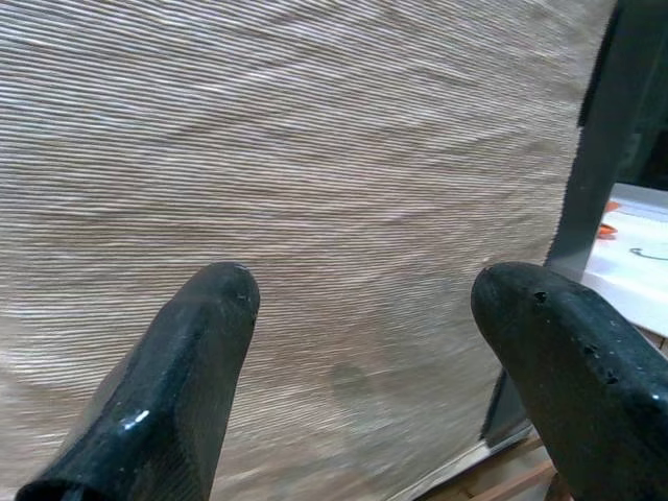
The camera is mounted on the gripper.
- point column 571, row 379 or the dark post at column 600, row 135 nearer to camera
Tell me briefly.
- Closer: point column 571, row 379
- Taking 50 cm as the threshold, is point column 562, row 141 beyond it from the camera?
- No.
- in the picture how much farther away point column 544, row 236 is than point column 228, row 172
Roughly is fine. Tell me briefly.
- 12 cm behind.
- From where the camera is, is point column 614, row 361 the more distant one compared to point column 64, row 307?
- No.
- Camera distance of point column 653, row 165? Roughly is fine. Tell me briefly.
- I'd say 86 cm.
